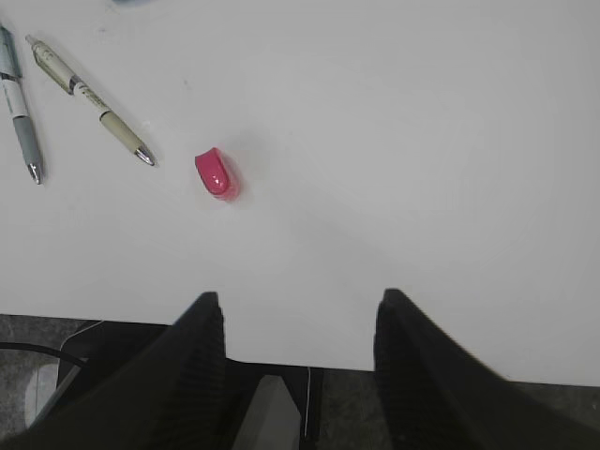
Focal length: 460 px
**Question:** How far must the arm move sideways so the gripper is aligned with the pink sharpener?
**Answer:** Estimate: 5.3 cm left.

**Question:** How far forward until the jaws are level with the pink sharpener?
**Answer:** Something like 21.1 cm.

